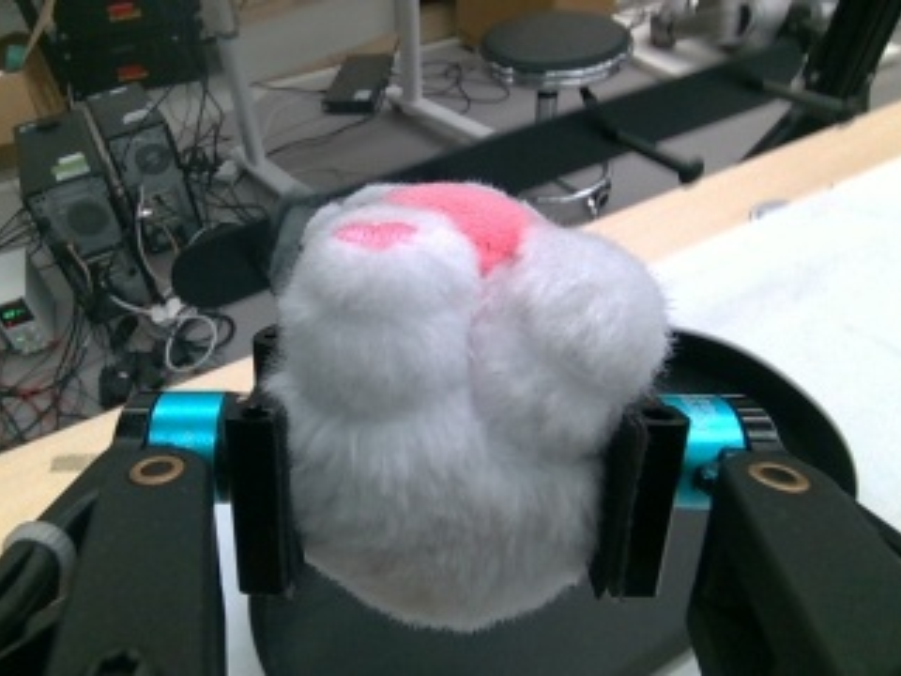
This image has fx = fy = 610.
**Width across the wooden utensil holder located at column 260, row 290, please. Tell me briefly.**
I'd need a view that shows the wooden utensil holder, and this one doesn't.

